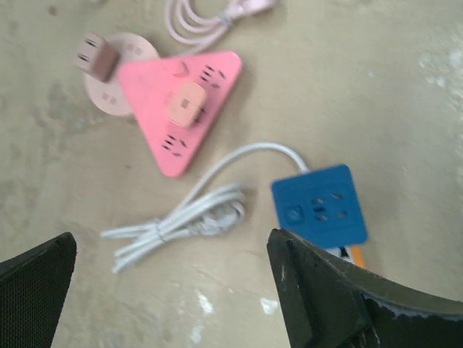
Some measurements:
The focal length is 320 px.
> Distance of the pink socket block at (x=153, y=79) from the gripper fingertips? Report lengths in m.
0.244 m.
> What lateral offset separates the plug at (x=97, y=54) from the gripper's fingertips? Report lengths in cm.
Left: 9.7 cm.
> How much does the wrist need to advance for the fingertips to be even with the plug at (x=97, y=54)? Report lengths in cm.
25.7 cm.
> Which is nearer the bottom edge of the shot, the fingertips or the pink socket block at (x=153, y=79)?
The fingertips.
